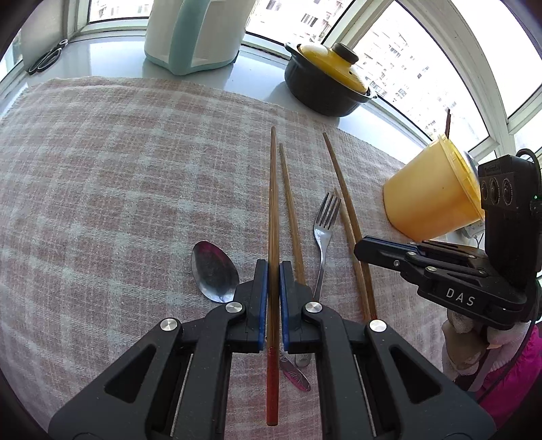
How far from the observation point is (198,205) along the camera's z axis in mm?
173

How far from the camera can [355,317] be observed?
19.0 centimetres

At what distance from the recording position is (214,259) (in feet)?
0.486

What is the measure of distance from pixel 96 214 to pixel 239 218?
5.16 inches

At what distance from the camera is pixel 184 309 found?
135 mm

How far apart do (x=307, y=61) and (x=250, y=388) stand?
39.8 cm

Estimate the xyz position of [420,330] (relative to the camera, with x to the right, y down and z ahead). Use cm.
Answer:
(23.0, 18.1, 22.4)

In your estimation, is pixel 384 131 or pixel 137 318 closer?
pixel 137 318

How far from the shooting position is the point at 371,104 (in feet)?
1.627

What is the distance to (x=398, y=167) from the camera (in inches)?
14.91

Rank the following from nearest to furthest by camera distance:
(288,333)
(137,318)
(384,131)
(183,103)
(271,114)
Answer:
(288,333) < (137,318) < (183,103) < (271,114) < (384,131)

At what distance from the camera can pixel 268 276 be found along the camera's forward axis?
115mm

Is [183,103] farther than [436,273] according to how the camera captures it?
Yes

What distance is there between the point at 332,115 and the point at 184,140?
0.858 ft

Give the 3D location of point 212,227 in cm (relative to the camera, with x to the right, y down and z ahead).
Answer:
(-4.9, 1.2, 17.1)

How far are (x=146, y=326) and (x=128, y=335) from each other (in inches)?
0.72

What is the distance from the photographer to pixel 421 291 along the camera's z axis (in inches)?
3.72

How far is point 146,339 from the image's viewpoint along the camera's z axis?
0.054 metres

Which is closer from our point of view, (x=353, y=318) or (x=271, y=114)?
(x=353, y=318)

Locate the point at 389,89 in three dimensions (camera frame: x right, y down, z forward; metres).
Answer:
(0.359, -0.377, 0.479)

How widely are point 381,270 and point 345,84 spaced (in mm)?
276

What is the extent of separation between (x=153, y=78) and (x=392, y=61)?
0.576 m

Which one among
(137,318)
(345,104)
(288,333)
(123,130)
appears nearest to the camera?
(288,333)
